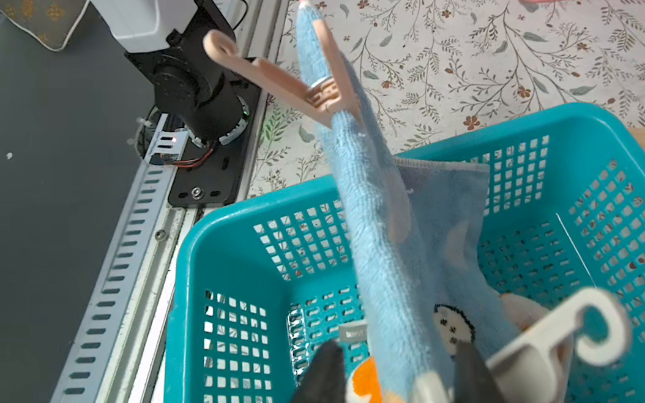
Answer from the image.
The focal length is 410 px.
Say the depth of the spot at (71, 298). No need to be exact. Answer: 0.47 m
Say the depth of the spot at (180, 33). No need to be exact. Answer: 0.36 m
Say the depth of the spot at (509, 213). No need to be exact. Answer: 0.37 m
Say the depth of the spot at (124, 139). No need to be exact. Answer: 0.55 m
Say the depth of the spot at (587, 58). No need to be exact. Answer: 0.44 m
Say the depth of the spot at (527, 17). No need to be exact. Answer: 0.49 m
